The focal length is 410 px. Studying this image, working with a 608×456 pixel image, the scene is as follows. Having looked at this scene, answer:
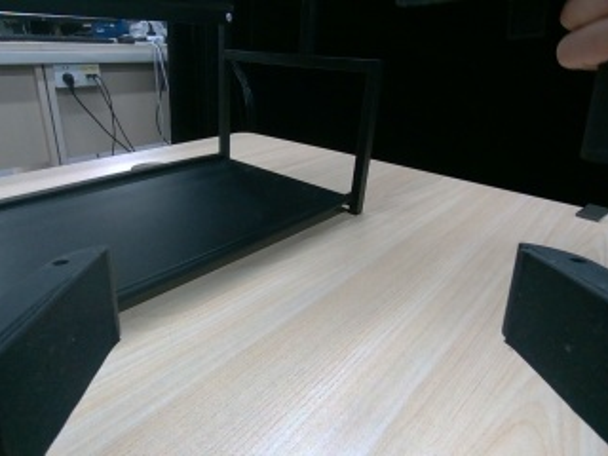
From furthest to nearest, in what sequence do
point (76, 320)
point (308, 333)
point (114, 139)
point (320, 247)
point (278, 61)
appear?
1. point (114, 139)
2. point (278, 61)
3. point (320, 247)
4. point (308, 333)
5. point (76, 320)

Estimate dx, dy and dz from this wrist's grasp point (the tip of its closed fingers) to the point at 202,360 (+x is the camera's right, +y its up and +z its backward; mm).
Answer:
(-56, -62, -102)

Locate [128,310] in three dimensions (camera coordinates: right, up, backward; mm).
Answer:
(-108, -51, -247)

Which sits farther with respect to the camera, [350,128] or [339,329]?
[350,128]

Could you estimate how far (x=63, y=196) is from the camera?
0.387 metres

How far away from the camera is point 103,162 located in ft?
1.740

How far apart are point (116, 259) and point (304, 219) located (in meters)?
0.157

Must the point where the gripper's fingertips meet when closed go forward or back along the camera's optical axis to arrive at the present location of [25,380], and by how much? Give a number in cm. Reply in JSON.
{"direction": "back", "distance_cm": 5.7}

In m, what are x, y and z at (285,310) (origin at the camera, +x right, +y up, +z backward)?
(-0.012, -0.052, -0.262)

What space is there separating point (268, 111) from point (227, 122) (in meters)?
0.972

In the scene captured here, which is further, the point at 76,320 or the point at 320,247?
the point at 320,247

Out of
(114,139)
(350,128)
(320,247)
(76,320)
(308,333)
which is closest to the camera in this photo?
(76,320)

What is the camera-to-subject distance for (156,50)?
1694mm

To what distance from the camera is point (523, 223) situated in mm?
422

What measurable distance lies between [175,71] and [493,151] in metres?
1.062

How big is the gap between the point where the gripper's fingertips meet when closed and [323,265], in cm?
20.7

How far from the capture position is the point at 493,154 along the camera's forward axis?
103.7 cm

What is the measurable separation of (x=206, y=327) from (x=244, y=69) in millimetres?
1377

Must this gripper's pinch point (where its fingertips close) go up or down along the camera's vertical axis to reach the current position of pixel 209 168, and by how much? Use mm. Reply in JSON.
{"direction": "up", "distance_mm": 80}

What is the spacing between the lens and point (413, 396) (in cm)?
20.5

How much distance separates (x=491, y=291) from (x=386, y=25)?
1017mm

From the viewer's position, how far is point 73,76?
1.477 meters

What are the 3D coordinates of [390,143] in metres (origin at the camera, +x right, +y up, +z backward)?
(0.244, 0.241, -1.198)

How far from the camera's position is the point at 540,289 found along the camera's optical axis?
3.83 inches

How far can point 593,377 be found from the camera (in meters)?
0.085

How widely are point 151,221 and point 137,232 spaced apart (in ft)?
0.074

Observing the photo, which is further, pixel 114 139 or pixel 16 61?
pixel 114 139
